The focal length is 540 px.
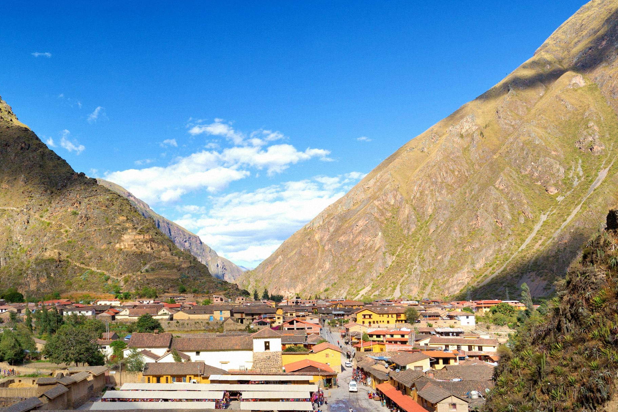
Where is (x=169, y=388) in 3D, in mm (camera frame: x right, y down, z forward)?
(-13220, 17218, 48228)

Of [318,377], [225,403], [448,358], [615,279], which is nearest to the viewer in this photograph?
[615,279]

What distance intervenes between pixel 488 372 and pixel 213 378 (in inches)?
1001

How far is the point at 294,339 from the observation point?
7228 centimetres

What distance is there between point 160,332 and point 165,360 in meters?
12.9

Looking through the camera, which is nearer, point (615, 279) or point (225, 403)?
point (615, 279)

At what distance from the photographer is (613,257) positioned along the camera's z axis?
85.1 ft

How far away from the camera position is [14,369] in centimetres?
5861

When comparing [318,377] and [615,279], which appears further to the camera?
[318,377]

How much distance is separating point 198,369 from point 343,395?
14.5 meters

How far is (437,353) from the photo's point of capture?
7269 centimetres

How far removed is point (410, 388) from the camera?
49.1 meters

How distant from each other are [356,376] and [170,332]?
2391cm

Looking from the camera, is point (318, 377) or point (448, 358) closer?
point (318, 377)

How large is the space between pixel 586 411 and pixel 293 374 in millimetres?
38379

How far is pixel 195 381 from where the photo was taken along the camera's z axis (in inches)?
2037

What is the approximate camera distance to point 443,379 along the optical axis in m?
50.1

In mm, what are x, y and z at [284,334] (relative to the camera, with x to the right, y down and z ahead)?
(-4353, 19045, 79128)

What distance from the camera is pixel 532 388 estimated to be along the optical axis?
26125 millimetres

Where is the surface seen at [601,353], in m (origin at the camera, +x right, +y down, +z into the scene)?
(10.70, 5.84, 23.45)

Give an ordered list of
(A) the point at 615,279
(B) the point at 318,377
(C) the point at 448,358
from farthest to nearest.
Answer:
(C) the point at 448,358, (B) the point at 318,377, (A) the point at 615,279

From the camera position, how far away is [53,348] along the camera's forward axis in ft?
200

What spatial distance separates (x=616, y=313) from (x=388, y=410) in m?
28.9
